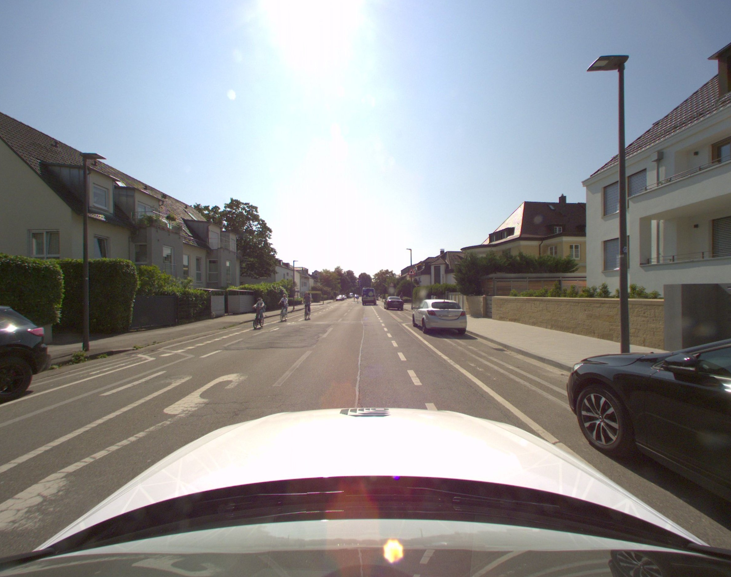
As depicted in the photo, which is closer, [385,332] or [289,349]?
[289,349]

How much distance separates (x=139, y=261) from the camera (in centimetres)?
1988

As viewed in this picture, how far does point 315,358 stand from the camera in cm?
708

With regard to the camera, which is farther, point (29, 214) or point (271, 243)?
point (271, 243)

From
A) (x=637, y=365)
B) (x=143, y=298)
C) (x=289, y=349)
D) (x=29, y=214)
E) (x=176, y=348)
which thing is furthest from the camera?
(x=29, y=214)

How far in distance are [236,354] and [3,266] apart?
7.36 meters

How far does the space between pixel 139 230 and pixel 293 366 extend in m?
19.8

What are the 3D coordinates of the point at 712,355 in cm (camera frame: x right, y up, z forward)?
(259, -49, 227)

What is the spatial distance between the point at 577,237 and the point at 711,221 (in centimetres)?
1830

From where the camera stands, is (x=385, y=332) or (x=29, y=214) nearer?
(x=385, y=332)

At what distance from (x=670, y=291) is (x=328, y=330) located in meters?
10.6

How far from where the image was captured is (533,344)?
28.6ft

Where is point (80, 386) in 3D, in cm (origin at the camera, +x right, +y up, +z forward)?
(-511, -173, 524)

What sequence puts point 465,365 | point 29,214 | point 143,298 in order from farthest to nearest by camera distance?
point 29,214
point 143,298
point 465,365

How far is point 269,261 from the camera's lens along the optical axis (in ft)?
134

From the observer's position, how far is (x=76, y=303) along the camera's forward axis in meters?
12.6

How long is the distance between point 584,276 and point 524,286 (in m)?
4.59

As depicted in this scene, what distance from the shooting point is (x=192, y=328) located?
1539cm

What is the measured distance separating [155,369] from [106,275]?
9.06m

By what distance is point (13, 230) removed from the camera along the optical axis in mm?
15819

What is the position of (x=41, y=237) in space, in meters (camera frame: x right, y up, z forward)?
(-17.77, 2.75, 16.18)

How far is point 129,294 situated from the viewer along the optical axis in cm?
1326

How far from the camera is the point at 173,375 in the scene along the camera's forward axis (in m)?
5.87
